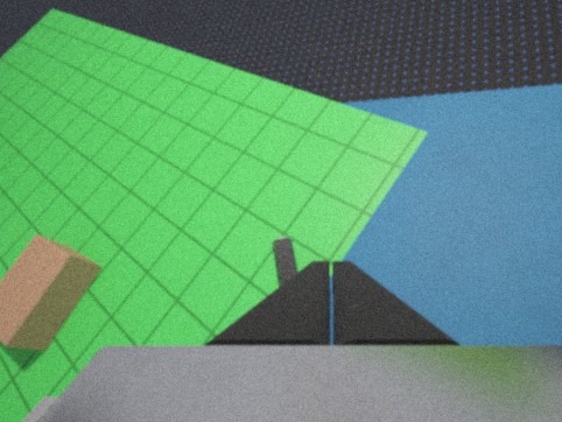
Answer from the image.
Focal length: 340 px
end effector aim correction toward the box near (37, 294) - Left by 17.8 centimetres, then down by 6.2 centimetres
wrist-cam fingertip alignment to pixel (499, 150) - Right by 9.1 centimetres, then up by 2.3 centimetres
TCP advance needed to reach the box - 7.7 centimetres
